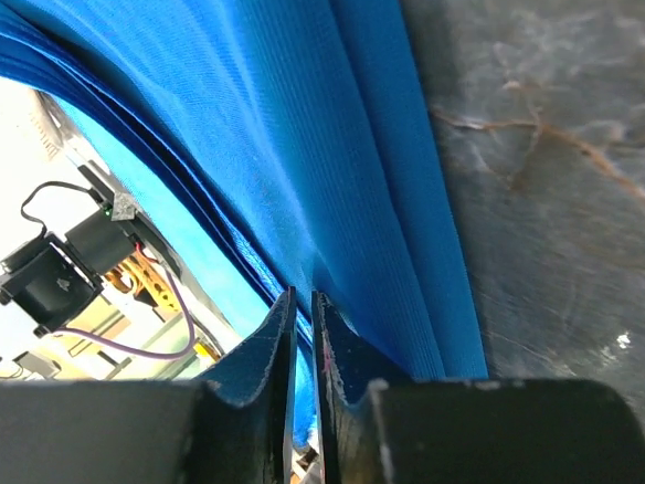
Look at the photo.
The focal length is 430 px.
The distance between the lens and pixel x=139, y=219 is 17.8 inches.
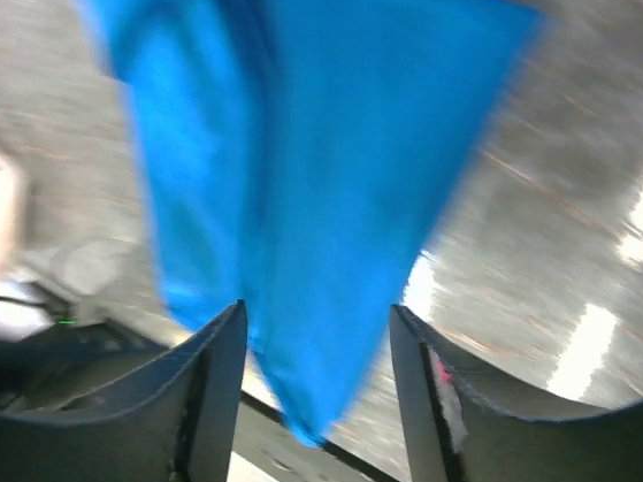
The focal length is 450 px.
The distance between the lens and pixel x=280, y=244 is 9.2 inches.
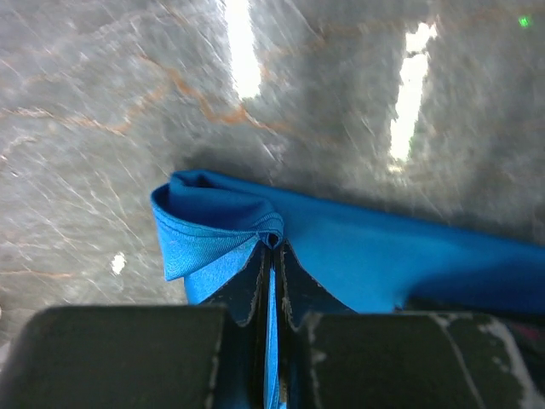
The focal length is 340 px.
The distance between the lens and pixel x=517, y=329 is 5.2 inches.
